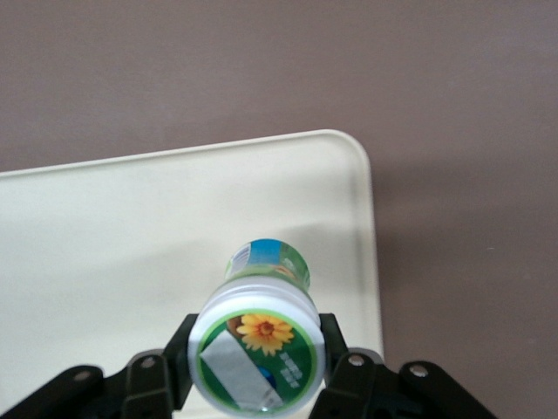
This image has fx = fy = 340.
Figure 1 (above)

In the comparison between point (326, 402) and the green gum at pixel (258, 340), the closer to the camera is point (326, 402).
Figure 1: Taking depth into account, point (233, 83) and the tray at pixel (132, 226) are 5.9 inches apart.
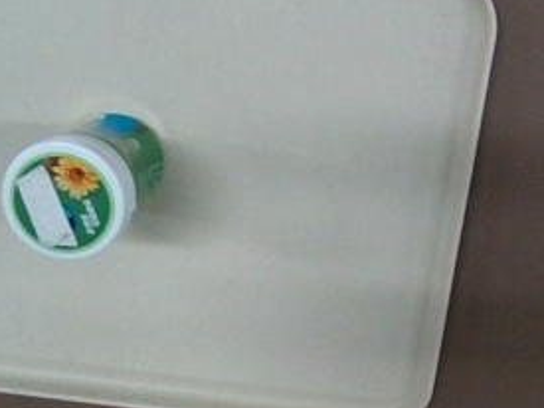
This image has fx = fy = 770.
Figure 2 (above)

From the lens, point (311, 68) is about 15.6 inches away.
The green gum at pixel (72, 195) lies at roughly 13.3 inches from the camera.
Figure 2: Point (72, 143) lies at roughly 13.1 inches from the camera.
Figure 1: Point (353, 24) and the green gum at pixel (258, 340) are 9.6 inches apart.
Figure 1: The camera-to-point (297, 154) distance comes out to 11.0 inches.
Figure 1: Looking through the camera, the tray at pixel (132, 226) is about 11.4 inches away.
